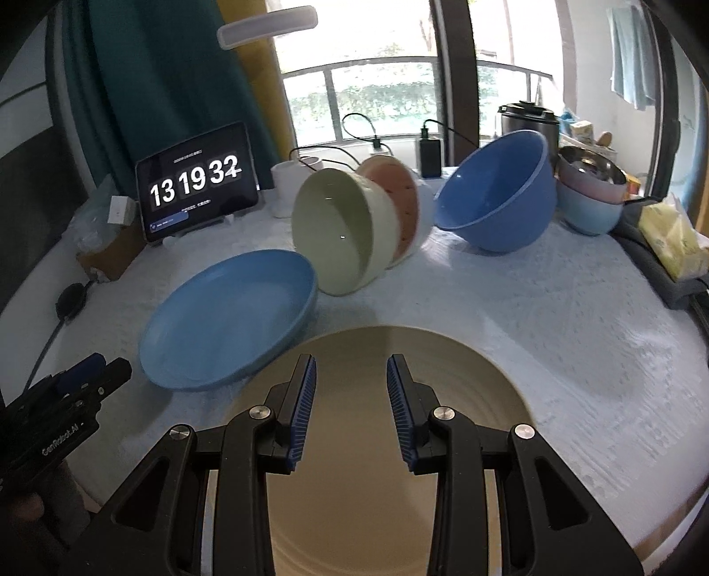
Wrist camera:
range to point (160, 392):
194 millimetres
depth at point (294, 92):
1529 millimetres
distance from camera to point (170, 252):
389 millimetres
